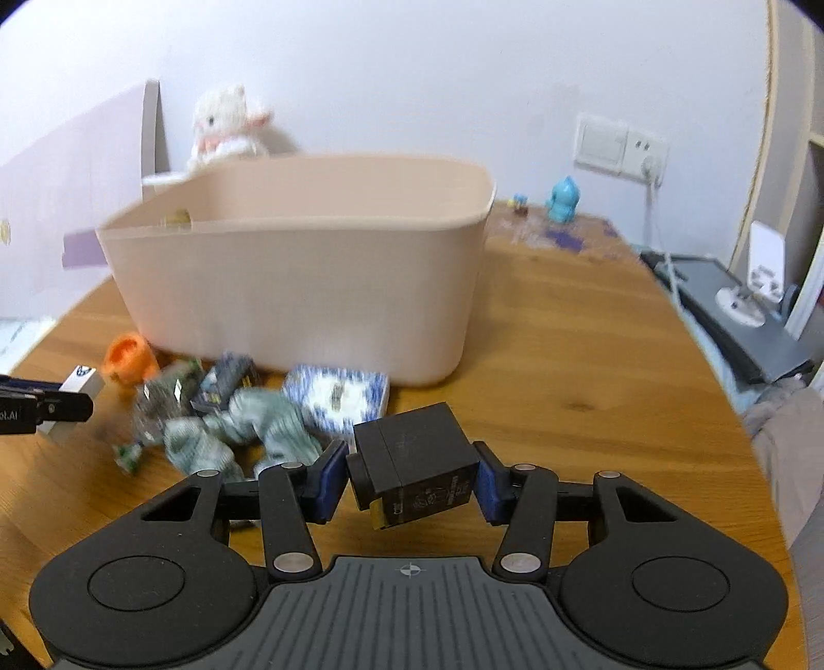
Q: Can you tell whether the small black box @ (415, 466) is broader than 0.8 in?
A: yep
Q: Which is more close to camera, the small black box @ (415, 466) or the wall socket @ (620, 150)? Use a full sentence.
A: Looking at the small black box @ (415, 466) and the wall socket @ (620, 150), the camera sits closer to the small black box.
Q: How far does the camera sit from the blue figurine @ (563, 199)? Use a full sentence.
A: The camera is separated from the blue figurine @ (563, 199) by 50.8 cm.
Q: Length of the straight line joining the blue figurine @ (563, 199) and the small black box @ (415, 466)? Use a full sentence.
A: The actual distance between the blue figurine @ (563, 199) and the small black box @ (415, 466) is close to 53.1 cm.
